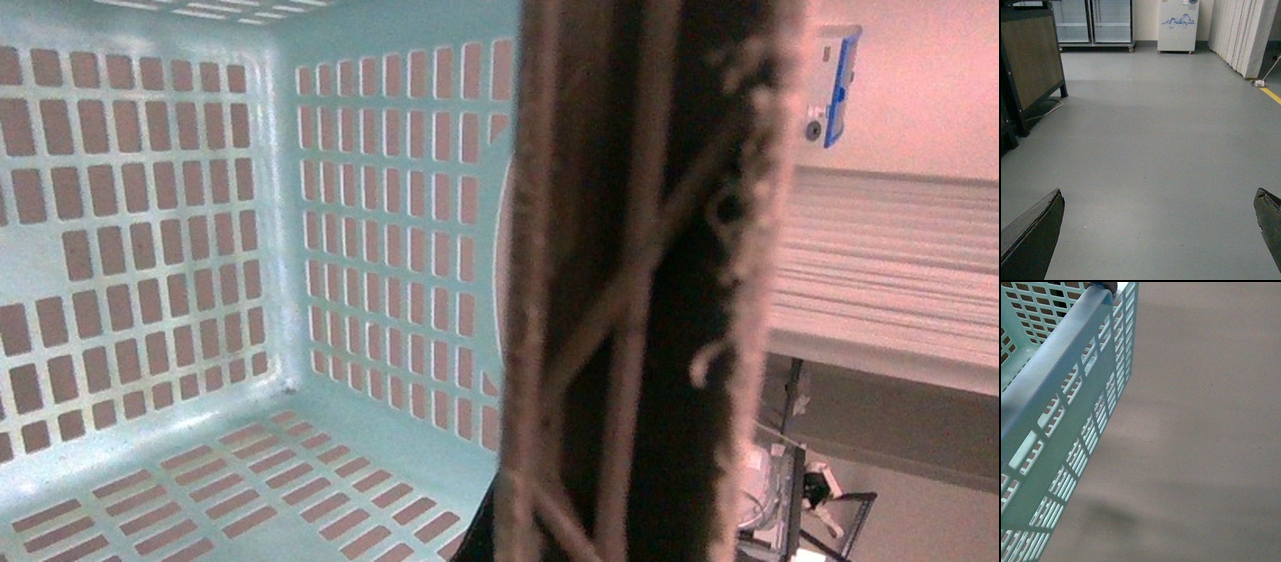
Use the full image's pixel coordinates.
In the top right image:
Operator: Need to know how much deeper the surface at (1125, 248) is than the surface at (1270, 215).
Options: 24.3 inches | 15.0 inches | 9.2 inches
Robot: 24.3 inches
Operator: Estimate the distance from the camera to the surface at (1123, 248).
Options: 50.2 inches | 91.0 inches | 27.7 inches
Robot: 27.7 inches
Operator: Okay, the surface at (1013, 122) versus the surface at (1141, 242): which one's closer to the camera?
Options: the surface at (1141, 242) | the surface at (1013, 122)
Robot: the surface at (1141, 242)
Operator: The surface at (1046, 214) or the surface at (1002, 83), farther from camera?
Options: the surface at (1046, 214) | the surface at (1002, 83)
Robot: the surface at (1002, 83)
Operator: Please give distance of the surface at (1141, 242) from the surface at (1125, 248).
Options: 2.2 inches | 3.7 inches | 1.3 inches | 0.8 inches
Robot: 2.2 inches
